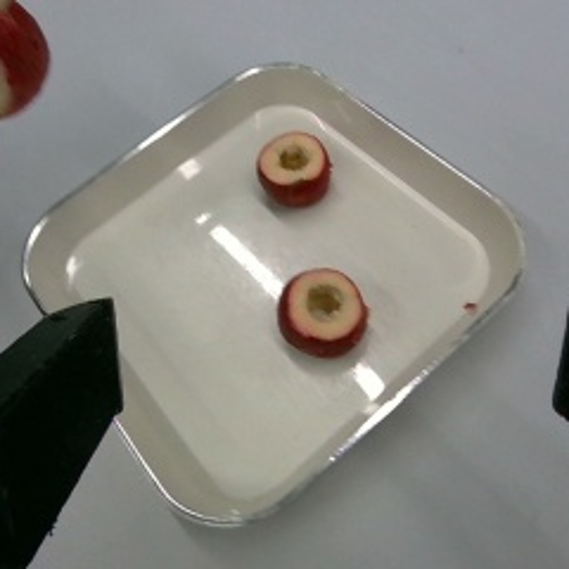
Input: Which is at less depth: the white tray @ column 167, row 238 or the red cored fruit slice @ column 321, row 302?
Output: the red cored fruit slice
